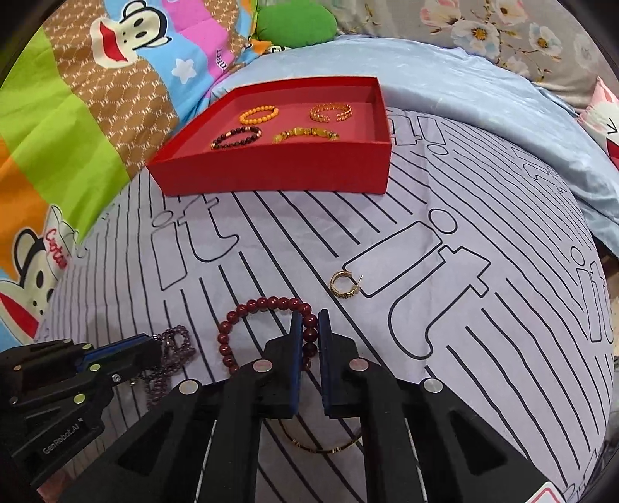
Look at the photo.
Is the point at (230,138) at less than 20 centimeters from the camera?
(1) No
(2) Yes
(1)

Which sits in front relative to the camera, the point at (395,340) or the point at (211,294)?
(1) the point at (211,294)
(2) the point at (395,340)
(2)

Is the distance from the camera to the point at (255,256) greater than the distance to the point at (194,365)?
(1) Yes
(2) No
(1)

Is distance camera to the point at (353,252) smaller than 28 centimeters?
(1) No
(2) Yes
(2)

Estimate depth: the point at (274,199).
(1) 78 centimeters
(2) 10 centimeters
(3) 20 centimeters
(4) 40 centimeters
(3)

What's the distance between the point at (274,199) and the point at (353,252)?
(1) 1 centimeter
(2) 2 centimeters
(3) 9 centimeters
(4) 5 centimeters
(3)

